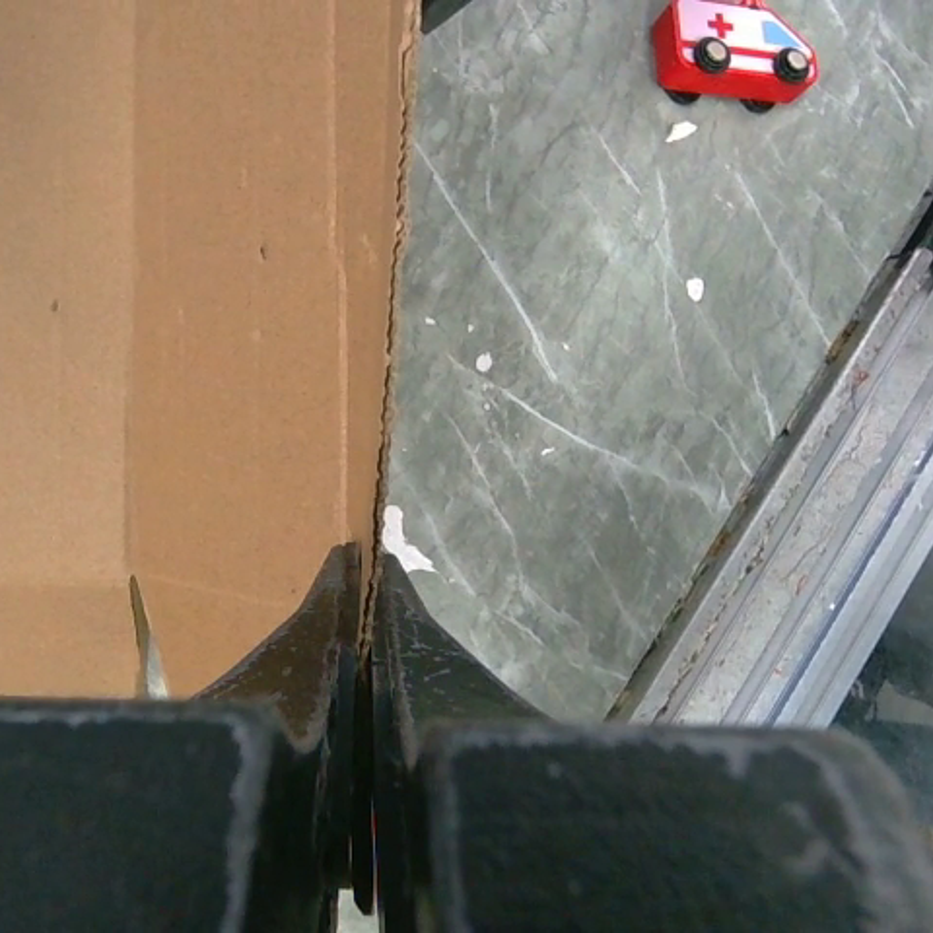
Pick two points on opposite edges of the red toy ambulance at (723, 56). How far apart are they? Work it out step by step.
True size ≈ 7.2 cm
Edge pixels: (656, 56), (815, 56)
Apparent size = 815 - 656 = 159 px
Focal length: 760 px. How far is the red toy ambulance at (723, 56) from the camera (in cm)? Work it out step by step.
Distance = focal length * true size / apparent size = 760 * 7.2 / 159 = 34.4 cm
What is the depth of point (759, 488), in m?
0.347
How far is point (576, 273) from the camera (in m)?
0.329
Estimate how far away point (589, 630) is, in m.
0.329
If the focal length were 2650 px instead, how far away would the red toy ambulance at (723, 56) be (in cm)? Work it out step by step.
Distance = focal length * true size / apparent size = 2650 * 7.2 / 159 = 120.0 cm
